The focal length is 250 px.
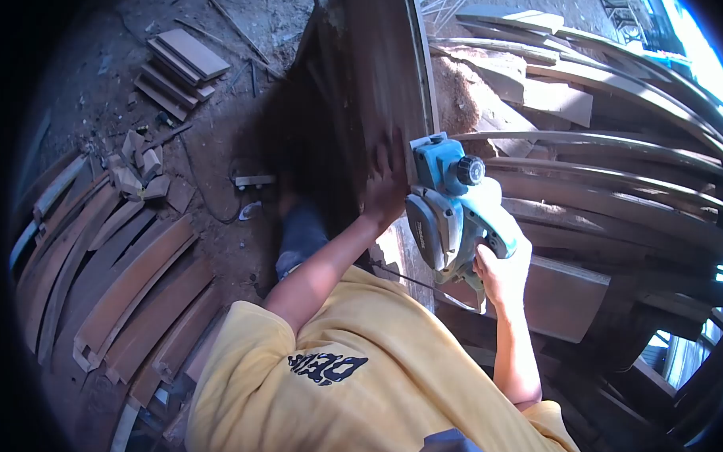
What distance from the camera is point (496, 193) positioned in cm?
33.5

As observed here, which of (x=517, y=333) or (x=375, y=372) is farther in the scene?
(x=517, y=333)

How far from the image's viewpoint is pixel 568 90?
654mm

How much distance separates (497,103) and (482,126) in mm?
137

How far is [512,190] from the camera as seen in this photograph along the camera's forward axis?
103.5cm

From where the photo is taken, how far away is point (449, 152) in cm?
33.6

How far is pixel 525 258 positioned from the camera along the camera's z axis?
0.945ft

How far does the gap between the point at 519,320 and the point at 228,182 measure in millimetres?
1246

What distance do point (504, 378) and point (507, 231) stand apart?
26.1 cm

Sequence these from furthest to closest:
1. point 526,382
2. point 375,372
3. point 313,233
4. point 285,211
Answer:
point 285,211, point 313,233, point 526,382, point 375,372

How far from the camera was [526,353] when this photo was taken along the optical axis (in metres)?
0.296

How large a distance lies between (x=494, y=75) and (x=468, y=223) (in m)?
0.981

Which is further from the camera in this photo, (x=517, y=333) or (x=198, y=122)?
(x=198, y=122)

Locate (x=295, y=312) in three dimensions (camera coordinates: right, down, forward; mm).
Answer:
(-110, 139, 374)

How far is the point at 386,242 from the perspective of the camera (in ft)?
2.270

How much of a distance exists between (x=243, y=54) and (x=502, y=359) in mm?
1448

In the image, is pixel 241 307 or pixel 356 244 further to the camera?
pixel 356 244

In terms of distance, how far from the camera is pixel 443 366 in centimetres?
23.9

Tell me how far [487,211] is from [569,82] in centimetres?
109.9

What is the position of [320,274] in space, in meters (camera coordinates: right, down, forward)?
(-0.069, 0.081, 0.405)

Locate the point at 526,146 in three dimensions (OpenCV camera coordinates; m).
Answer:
(0.730, -0.373, 0.877)

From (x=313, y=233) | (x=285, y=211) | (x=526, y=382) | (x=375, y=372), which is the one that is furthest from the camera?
(x=285, y=211)

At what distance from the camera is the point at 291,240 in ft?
2.009
